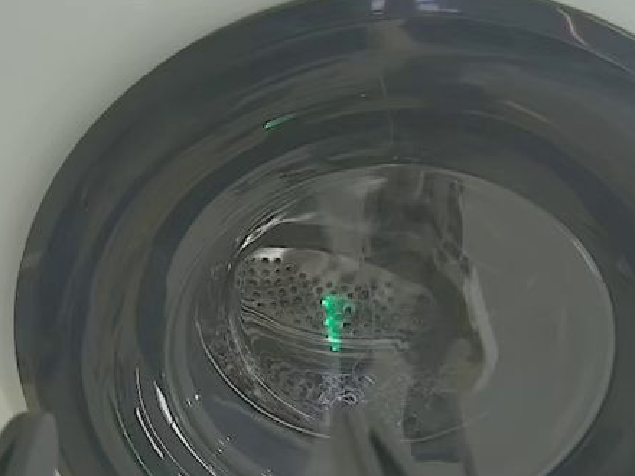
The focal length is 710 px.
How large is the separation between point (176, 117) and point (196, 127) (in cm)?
1.4

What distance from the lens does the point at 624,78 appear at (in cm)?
41.3

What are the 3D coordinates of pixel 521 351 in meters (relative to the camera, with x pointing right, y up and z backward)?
(0.143, -0.083, -0.533)

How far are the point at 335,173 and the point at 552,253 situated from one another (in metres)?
0.148

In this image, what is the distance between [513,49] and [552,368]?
0.234 m

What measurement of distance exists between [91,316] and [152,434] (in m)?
0.112

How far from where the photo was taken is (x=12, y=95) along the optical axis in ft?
1.390

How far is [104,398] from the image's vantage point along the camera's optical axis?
0.483 m

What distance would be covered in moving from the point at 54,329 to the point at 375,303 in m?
0.233

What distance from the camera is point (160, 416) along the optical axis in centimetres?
51.5

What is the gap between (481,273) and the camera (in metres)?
0.516

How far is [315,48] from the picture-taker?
1.327ft

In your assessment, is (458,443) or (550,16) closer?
(550,16)

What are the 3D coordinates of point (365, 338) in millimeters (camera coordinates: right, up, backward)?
(36, -78, -551)

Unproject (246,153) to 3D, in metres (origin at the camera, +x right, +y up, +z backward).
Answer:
(-0.044, 0.049, -0.440)

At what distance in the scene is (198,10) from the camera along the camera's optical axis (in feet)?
1.351

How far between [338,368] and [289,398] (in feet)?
0.160

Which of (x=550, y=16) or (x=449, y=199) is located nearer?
(x=550, y=16)

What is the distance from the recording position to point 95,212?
1.412ft

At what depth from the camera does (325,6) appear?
0.395 m
